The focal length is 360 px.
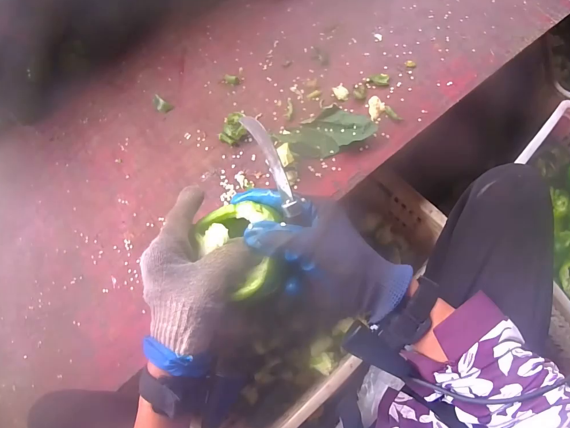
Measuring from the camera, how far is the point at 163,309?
274mm

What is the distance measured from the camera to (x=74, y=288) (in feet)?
1.486

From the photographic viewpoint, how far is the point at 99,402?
0.405 metres

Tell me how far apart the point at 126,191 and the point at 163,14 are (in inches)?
14.70

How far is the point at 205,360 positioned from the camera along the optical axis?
0.285 m

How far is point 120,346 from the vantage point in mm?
418

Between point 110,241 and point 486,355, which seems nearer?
point 486,355

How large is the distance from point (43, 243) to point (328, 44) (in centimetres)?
56.0

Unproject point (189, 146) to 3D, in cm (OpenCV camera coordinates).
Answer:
(-13.8, -9.6, 49.0)

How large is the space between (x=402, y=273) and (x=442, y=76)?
0.333 m

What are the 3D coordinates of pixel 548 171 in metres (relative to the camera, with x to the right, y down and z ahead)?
(0.562, -0.102, 0.605)

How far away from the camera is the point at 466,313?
0.271 m

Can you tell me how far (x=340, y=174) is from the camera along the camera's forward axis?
1.422 ft

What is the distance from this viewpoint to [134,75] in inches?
22.12

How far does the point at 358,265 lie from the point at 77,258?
1.380 ft

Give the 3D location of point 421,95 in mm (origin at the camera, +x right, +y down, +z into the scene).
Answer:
(186, -168, 450)

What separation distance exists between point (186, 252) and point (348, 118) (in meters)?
0.273

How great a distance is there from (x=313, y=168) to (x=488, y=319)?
0.272 m

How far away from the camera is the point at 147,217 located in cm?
46.9
